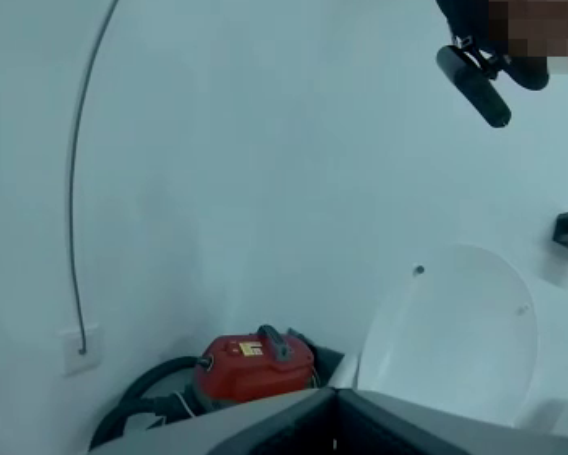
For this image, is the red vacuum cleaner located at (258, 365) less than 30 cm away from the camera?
No.
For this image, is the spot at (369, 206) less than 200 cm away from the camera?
Yes.
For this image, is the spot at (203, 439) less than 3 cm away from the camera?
No.
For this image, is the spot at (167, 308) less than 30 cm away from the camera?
No.
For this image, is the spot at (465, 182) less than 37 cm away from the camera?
No.
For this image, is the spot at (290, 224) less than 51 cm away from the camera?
No.
